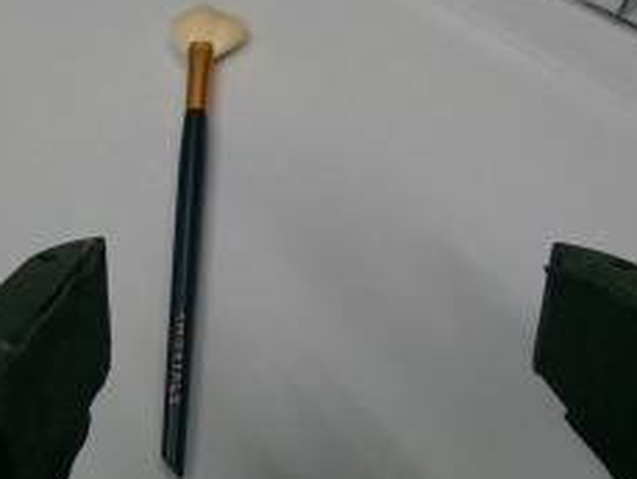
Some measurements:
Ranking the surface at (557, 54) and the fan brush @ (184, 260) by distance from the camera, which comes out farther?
The surface at (557, 54) lies farther out.
